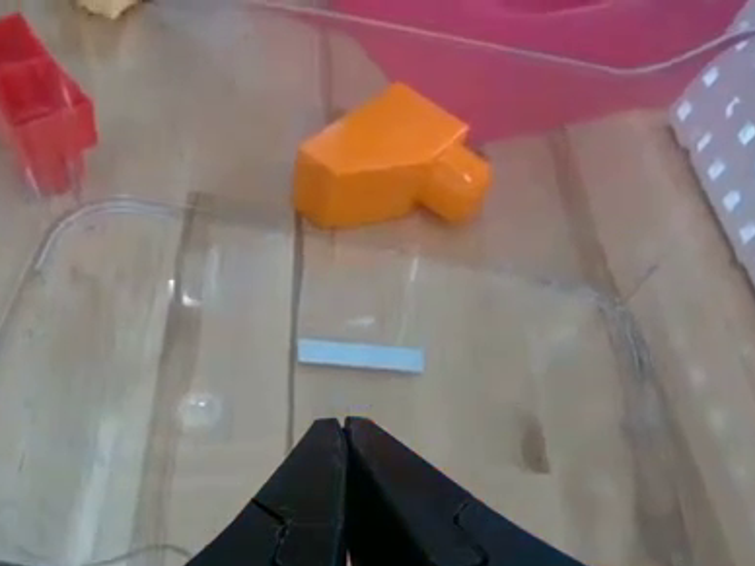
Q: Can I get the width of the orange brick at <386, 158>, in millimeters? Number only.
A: 71
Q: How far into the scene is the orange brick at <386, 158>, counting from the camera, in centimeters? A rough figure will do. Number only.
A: 24
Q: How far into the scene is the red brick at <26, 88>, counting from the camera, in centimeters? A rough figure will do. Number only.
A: 22
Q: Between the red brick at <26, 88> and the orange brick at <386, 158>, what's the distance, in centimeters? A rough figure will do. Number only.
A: 13
